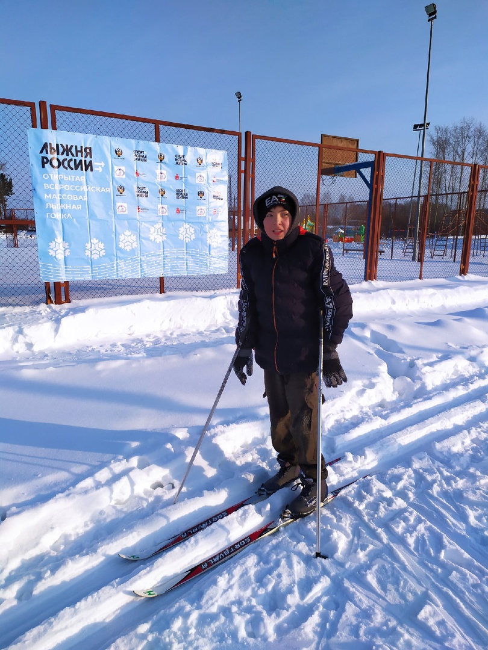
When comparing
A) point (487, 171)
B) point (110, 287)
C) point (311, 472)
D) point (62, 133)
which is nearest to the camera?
point (311, 472)

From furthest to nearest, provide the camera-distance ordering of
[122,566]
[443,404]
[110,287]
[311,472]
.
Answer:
[110,287] > [443,404] > [311,472] > [122,566]

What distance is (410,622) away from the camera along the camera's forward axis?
1.82m

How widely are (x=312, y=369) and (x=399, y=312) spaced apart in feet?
19.8

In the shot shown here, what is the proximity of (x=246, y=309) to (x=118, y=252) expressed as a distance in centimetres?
421

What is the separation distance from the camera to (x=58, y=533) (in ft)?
7.40

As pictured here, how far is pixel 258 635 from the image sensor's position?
1757 millimetres

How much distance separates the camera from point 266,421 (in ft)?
11.3

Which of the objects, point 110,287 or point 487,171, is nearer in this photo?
point 110,287

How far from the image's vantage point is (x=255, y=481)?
2.83m

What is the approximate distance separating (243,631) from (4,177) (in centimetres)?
927

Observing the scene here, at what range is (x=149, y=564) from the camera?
2.09 meters

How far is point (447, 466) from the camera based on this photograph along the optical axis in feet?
9.87

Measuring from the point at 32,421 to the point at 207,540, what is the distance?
180cm

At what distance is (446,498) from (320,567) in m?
1.08

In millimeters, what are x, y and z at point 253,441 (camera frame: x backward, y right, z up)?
(-3299, 75, -933)

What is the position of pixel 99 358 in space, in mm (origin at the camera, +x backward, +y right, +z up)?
(-4684, -1647, -380)

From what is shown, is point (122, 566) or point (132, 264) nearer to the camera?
point (122, 566)

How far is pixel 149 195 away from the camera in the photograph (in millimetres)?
6336

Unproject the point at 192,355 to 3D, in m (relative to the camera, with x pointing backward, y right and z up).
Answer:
(-4.66, -0.58, -0.34)

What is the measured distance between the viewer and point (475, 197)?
1043cm

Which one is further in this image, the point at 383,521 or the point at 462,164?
the point at 462,164

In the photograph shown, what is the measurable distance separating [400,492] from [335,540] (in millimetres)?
690
